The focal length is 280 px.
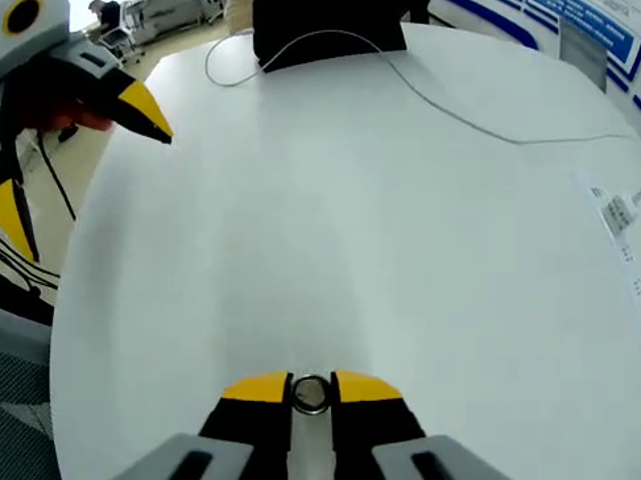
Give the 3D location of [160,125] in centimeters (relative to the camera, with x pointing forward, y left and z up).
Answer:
(13.5, 9.5, 6.8)

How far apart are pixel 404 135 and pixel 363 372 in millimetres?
205

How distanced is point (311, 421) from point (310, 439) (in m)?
0.01

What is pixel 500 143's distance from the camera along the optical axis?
0.24 m

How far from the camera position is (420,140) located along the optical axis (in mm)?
235

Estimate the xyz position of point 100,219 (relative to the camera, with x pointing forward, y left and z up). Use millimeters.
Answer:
(209, 214, 21)

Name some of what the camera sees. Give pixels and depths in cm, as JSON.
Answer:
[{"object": "metal pin", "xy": [309, 393], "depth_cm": 9.2}]

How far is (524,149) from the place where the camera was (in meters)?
0.23

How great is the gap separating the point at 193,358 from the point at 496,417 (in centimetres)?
19.6

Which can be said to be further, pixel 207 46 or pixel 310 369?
pixel 207 46

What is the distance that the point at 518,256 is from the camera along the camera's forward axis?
6.83 inches

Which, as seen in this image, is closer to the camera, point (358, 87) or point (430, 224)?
point (430, 224)

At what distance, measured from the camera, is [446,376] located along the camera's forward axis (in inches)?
5.47

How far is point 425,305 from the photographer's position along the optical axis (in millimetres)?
162

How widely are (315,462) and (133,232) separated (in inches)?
8.63

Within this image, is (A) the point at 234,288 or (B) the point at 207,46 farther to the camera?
(B) the point at 207,46

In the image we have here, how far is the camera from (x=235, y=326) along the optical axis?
0.16 m

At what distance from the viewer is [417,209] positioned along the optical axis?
19.7cm
